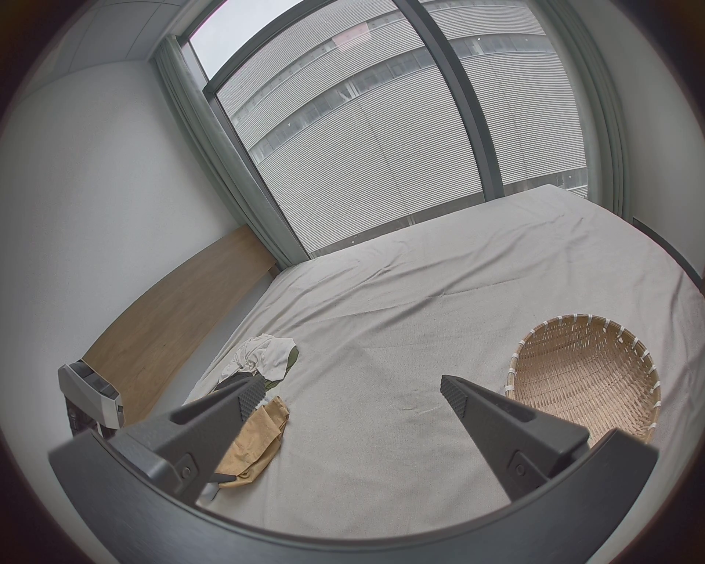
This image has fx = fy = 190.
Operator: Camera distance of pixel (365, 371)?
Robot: Roughly 43.6cm.
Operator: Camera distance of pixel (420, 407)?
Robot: Roughly 30.8cm.
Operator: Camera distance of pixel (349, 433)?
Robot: Roughly 32.6cm.
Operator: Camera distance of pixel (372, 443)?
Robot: Roughly 29.1cm.
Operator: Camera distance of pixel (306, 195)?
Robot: Roughly 125.9cm.
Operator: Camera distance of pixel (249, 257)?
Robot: Roughly 128.5cm.
